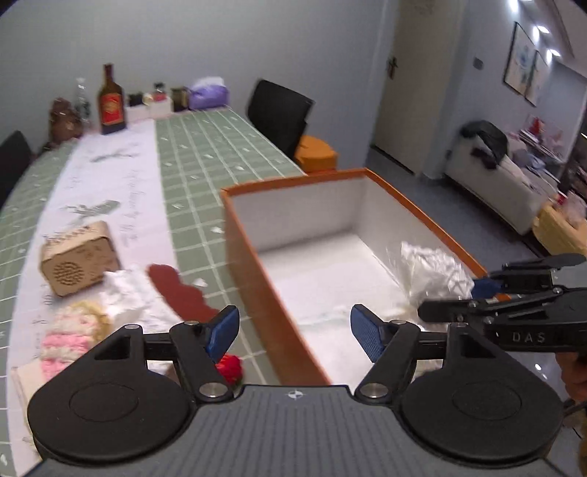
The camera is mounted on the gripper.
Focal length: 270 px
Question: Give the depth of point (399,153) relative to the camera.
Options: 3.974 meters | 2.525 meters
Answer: 2.525 meters

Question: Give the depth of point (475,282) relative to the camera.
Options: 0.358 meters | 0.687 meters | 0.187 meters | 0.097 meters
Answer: 0.187 meters

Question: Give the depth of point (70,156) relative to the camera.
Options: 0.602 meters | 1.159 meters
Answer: 0.602 meters

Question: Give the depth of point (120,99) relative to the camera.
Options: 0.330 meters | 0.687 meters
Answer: 0.687 meters

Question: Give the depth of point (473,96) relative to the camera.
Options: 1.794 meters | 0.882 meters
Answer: 1.794 meters

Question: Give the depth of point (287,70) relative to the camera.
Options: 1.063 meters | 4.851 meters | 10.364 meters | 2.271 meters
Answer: 1.063 meters

